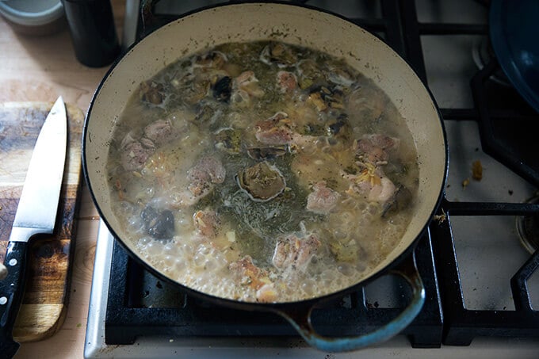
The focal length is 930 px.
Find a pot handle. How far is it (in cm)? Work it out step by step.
Location: (369, 337)
Edge pixels: (303, 337), (423, 295)
Apparent size = √((423 − 303)² + (337 − 295)²) = 127 px
Physical size ≈ 10.1 cm
Depth = focal length × physical size ÷ apparent size = 930 × 10.1 ÷ 127 = 74.0 cm
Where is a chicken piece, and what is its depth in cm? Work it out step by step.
Location: (371, 184)
Edge pixels: (342, 173), (394, 192)
Apparent size = √((394 − 342)² + (192 − 173)²) = 55 px
Physical size ≈ 5.2 cm
Depth = focal length × physical size ÷ apparent size = 930 × 5.2 ÷ 55 = 87.9 cm
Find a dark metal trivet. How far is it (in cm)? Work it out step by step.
Location: (250, 323)
Edge pixels: (107, 307), (440, 311)
Apparent size = √((440 − 107)² + (311 − 307)²) = 333 px
Physical size ≈ 29.5 cm
Depth = focal length × physical size ÷ apparent size = 930 × 29.5 ÷ 333 = 82.4 cm
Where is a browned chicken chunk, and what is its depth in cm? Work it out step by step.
Location: (295, 250)
Edge pixels: (272, 260), (319, 241)
Apparent size = √((319 − 272)² + (260 − 241)²) = 51 px
Physical size ≈ 4.6 cm
Depth = focal length × physical size ÷ apparent size = 930 × 4.6 ÷ 51 = 83.9 cm
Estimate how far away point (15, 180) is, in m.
0.91
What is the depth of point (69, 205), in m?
0.90
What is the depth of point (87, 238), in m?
0.91
